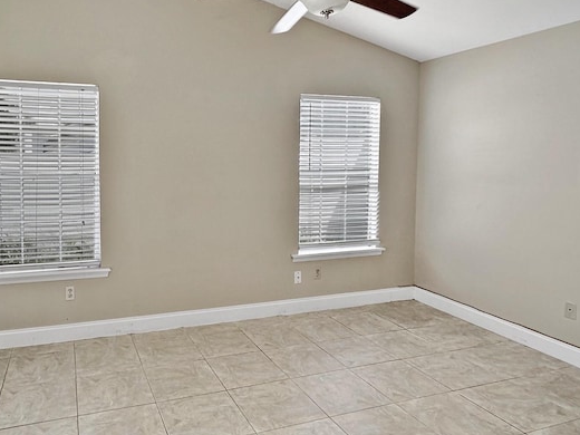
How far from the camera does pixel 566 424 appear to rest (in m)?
2.71

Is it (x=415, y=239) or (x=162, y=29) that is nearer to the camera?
(x=162, y=29)

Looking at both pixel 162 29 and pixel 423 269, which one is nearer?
pixel 162 29

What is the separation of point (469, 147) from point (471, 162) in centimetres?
13

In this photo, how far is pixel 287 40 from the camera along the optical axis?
14.0 ft

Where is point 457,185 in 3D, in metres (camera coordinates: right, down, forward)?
(1.50, -0.29, 4.46)

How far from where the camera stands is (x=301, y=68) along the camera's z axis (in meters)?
4.34

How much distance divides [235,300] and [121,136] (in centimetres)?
167

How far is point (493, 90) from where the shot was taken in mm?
4043

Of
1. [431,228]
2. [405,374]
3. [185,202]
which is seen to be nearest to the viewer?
[405,374]

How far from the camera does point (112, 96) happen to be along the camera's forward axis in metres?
3.71

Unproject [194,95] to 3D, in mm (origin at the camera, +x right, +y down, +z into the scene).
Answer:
(-775, -993, 3968)

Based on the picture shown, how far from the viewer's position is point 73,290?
12.2ft

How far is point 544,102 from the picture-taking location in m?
3.61

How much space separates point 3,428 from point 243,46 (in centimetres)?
318

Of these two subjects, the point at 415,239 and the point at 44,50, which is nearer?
the point at 44,50

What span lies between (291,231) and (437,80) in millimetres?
1973

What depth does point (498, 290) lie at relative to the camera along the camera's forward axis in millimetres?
4094

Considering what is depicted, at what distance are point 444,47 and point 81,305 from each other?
12.1 feet

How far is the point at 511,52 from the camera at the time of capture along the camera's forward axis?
12.7 ft

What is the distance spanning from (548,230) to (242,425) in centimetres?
256

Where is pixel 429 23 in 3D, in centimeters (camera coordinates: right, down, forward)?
(109, -151, 387)

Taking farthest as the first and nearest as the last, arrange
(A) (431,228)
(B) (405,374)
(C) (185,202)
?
(A) (431,228)
(C) (185,202)
(B) (405,374)
